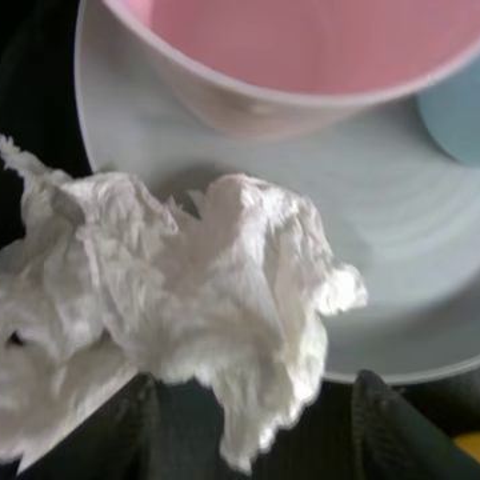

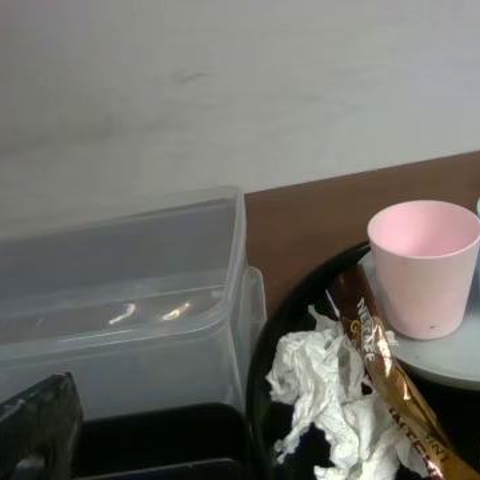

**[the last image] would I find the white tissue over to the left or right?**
right

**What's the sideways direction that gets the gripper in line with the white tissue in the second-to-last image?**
left

